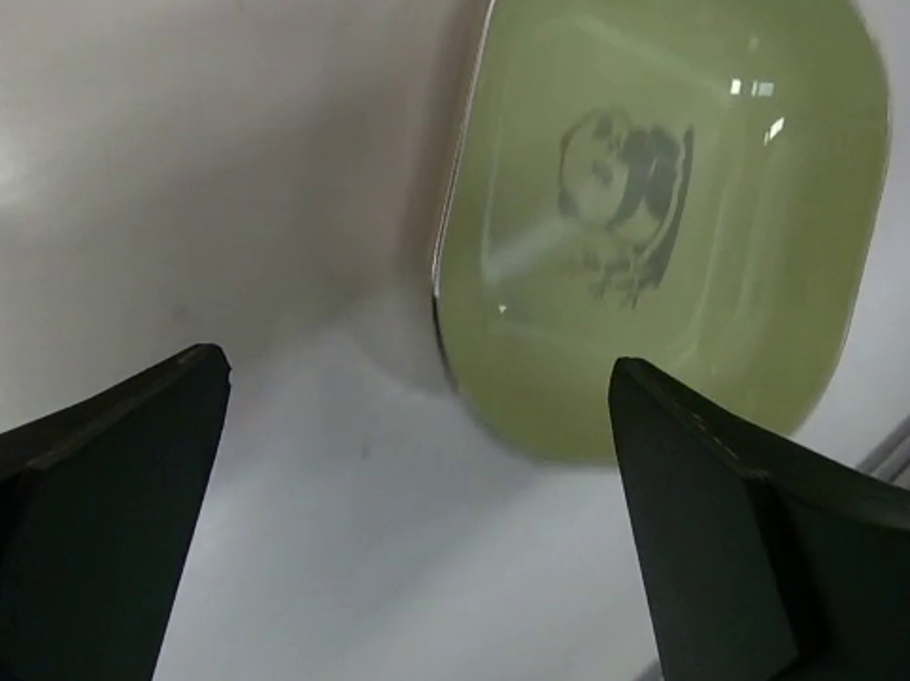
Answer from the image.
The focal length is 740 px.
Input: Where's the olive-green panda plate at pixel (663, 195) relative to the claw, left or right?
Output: right
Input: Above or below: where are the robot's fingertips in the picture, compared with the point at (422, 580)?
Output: above
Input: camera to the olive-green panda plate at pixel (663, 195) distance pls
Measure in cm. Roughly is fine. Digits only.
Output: 23
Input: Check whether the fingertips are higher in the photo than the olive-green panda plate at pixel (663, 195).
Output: no
